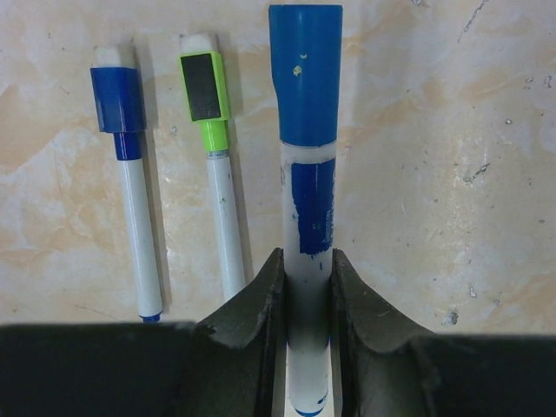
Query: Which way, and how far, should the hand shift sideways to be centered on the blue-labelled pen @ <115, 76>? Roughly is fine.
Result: Left by 0.07 meters
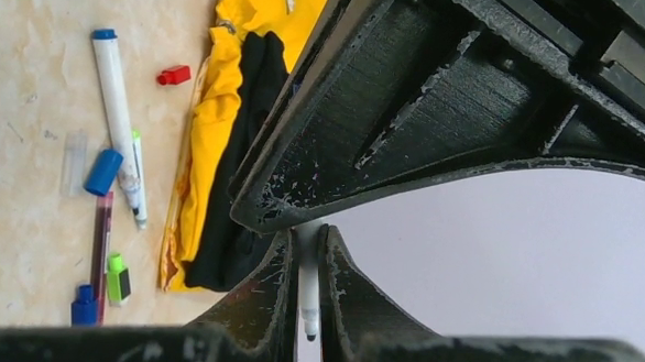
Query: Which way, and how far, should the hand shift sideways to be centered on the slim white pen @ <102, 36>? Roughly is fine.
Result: Left by 0.14 meters
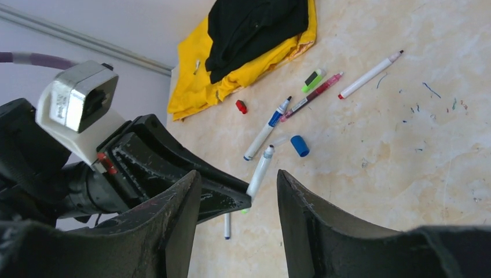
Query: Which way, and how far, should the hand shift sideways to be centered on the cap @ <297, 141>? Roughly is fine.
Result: Right by 0.08 meters
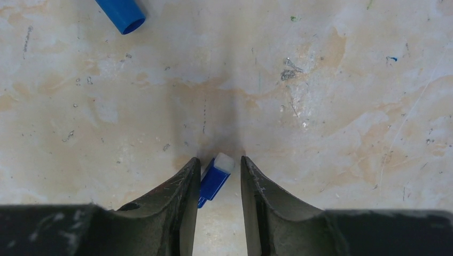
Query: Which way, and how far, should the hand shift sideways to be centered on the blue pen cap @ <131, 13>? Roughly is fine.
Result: Left by 0.04 meters
